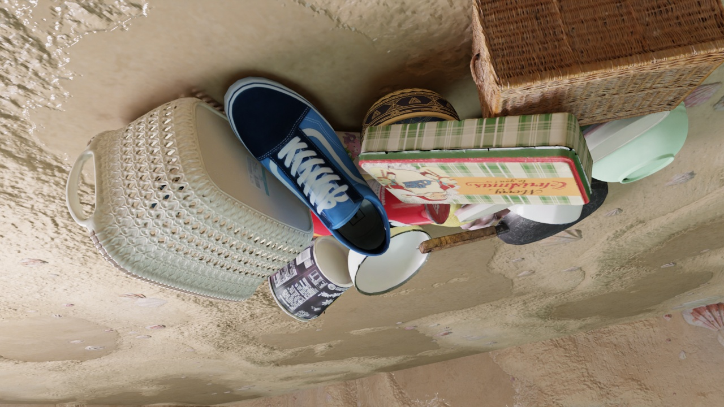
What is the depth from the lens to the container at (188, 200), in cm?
57.7
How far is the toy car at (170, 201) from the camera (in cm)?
69.5
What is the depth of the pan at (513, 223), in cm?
85.8
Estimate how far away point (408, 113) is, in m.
0.550
